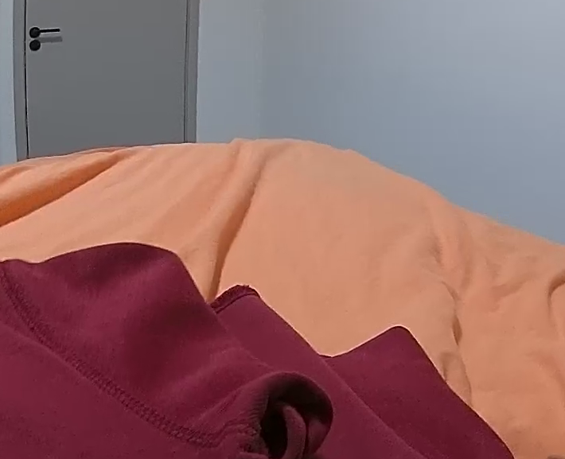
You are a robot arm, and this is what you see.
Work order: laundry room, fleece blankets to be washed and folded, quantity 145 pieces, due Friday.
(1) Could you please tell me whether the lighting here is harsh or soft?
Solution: The lighting is soft and even, with no harsh glare.
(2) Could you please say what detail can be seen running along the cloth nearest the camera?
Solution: A line of seam stitching runs along it.
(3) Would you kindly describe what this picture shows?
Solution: Dark red fabric lies in front of a large, rumpled orange cloth, with a grey door and pale bluish-grey walls in the background.
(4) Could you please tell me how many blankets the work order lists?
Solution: 145 pieces
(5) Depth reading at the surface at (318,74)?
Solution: 266 centimetres.
